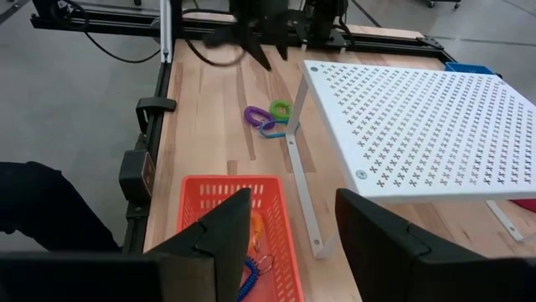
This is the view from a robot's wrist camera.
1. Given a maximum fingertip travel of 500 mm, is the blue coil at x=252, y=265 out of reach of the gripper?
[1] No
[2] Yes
[1]
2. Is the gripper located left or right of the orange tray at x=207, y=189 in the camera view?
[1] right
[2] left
[1]
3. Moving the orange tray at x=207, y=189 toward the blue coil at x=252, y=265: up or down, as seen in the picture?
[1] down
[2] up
[1]
